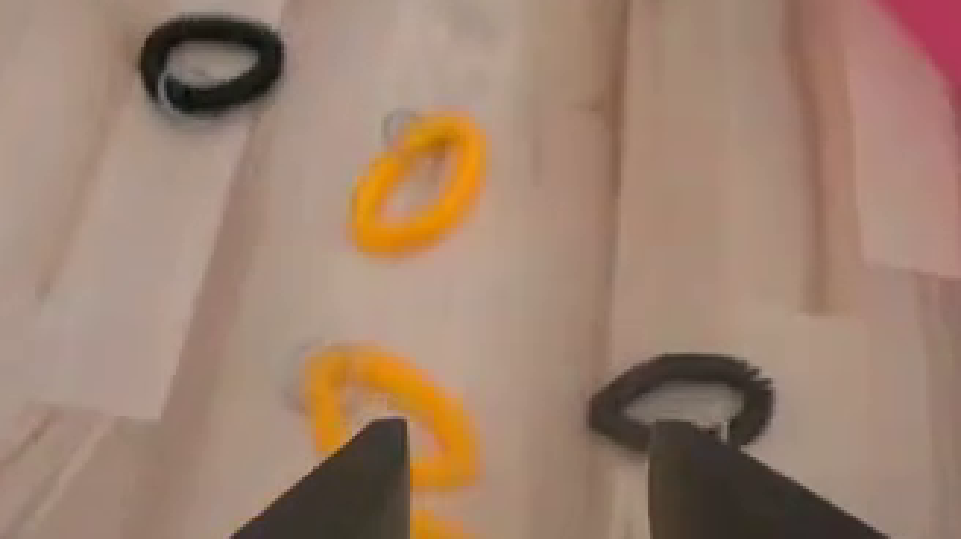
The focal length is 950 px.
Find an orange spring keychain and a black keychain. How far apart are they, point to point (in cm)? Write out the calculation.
Orange spring keychain: pixel (440, 133), depth ≈ 35.5 cm
Black keychain: pixel (194, 101), depth ≈ 34.5 cm
Gap in the image plane ≈ 9.0 cm
Depth gap = 35.5 − 34.5 = 1.0 cm
Straight-line distance = √(gap in the image plane² + depth gap²) = √(9.0² + 1.0²) = 9.1 cm
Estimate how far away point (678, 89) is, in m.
0.379
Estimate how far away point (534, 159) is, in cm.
35.6
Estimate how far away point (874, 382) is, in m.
0.328
